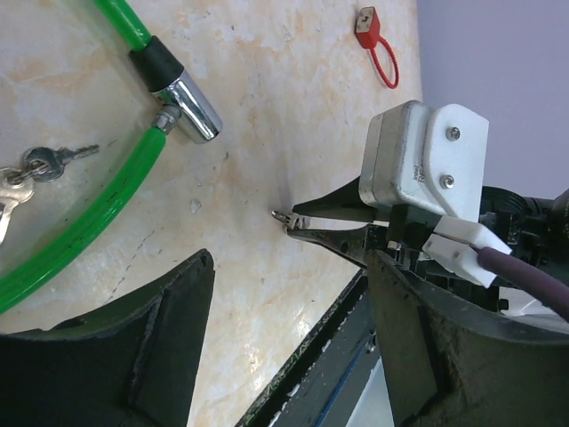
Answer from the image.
> What is the forward (approach-axis) distance from the jaw tips to the key at pixel (14, 195), in mm?
11 millimeters.
> Lateral shift needed to align the end effector with the key at pixel (14, 195), in mm?
Left 110 millimeters.
